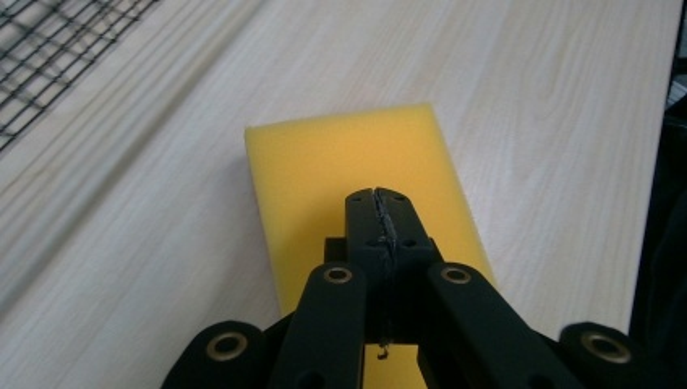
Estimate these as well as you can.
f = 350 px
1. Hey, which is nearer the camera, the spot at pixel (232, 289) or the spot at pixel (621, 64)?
The spot at pixel (232, 289).
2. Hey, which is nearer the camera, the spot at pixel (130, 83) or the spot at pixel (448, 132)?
The spot at pixel (130, 83).
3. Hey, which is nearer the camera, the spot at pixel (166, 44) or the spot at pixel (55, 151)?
The spot at pixel (55, 151).
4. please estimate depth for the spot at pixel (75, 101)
136 mm.
